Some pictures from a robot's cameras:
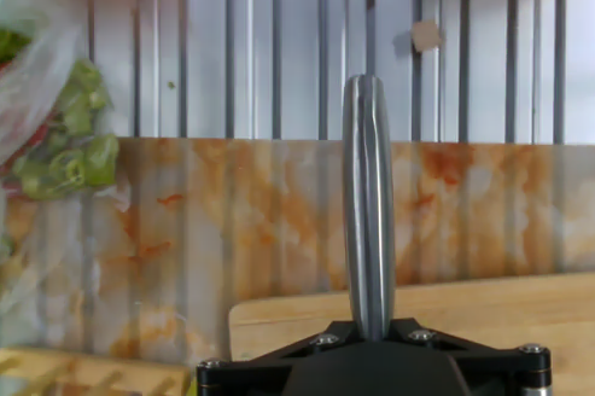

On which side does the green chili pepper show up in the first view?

left

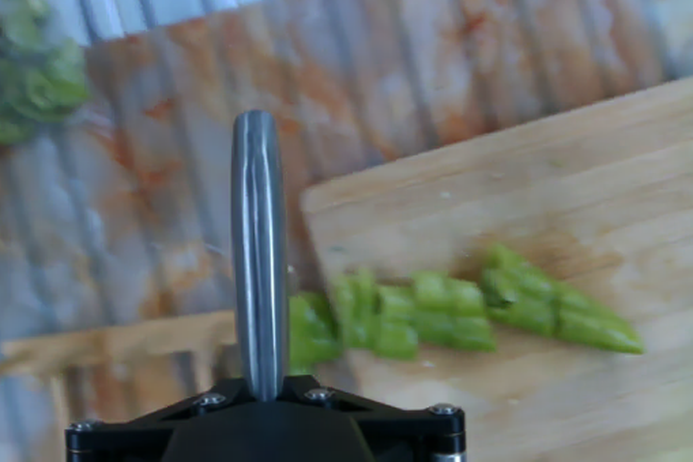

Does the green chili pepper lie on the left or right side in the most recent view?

right

